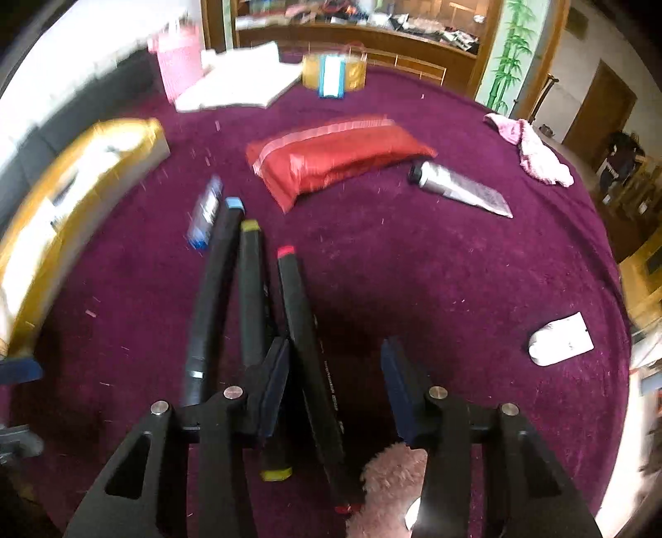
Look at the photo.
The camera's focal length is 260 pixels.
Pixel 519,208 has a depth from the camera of 20.8 cm.
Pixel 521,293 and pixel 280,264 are 17.7 cm apart.
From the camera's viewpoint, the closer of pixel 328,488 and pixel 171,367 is pixel 328,488.
